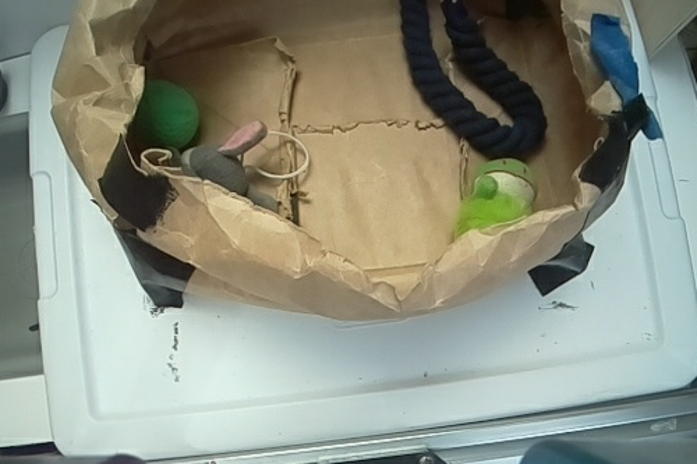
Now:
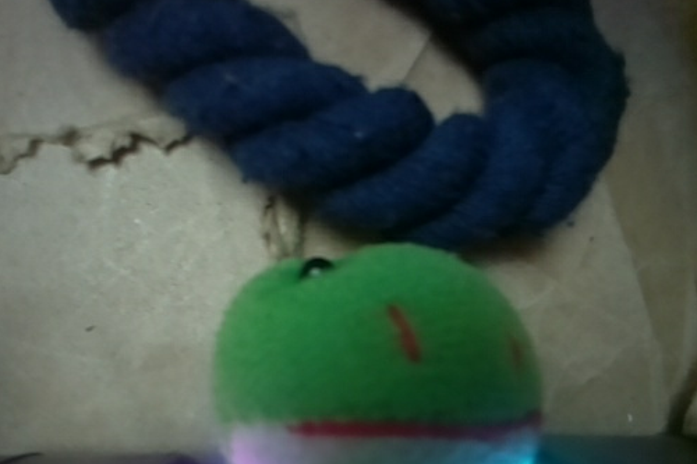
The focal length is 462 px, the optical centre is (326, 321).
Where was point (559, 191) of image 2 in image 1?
[526, 144]
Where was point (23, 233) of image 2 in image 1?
[402, 141]
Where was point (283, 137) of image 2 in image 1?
[469, 126]
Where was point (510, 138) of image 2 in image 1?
[516, 131]
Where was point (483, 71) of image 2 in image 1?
[514, 117]
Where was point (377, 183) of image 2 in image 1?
[486, 137]
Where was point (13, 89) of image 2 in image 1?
[402, 108]
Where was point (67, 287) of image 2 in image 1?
[411, 154]
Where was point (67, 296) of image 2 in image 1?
[411, 156]
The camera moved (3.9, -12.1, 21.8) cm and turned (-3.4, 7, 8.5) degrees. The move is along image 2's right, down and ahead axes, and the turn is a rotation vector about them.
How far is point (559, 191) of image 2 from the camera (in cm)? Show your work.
Same point in image 1: (526, 144)
Lens distortion: small
Without the rotation = (526, 144) rotated by (3.4, -7, -8.5) degrees = (437, 96)
Disparity in x = 437 - 559 = -122 px
Pixels from centre = 437 - 326 = 111 px
Depth = (focal length * move right - pixels from centre * move ahead) / disparity = (462 * 3.9 - 111 * 21.8) / (-122) = (1801.8 - 2419.8) / (-122) = -618 / (-122) = 5.1 cm
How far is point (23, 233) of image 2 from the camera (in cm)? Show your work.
Same point in image 1: (402, 141)
Lens distortion: too large to triangulate
Estimated depth ~ 6.4 cm
